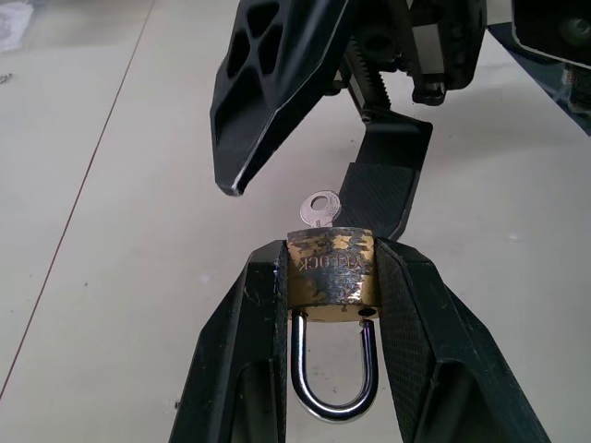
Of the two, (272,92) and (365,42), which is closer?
(272,92)

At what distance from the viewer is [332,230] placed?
93 millimetres

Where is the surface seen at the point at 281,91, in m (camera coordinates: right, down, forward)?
(-0.003, -0.027, 0.075)

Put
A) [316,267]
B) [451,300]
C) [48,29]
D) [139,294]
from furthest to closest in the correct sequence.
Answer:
1. [48,29]
2. [139,294]
3. [316,267]
4. [451,300]

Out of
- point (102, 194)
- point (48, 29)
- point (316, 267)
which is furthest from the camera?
point (48, 29)

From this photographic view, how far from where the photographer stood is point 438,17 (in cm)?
9.7

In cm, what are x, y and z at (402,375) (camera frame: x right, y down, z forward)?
(2.1, 3.0, 7.1)

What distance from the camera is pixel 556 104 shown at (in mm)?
290

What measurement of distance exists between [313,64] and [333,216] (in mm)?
51

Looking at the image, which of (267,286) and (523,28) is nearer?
(267,286)

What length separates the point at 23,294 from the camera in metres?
0.215

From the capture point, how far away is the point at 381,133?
0.135 m

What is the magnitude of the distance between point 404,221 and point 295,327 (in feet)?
0.172

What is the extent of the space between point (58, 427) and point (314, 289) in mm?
162

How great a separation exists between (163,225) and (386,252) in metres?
0.188

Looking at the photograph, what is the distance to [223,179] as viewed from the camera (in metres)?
0.087

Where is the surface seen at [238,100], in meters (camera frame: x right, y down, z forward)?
(-0.013, -0.029, 0.085)

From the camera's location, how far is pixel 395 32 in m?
0.104

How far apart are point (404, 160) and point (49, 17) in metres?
0.552

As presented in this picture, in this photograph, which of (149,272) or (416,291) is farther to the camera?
(149,272)

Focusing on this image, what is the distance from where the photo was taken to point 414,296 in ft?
0.221

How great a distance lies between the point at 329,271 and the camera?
9.0cm

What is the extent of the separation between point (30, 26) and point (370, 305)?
0.572 metres
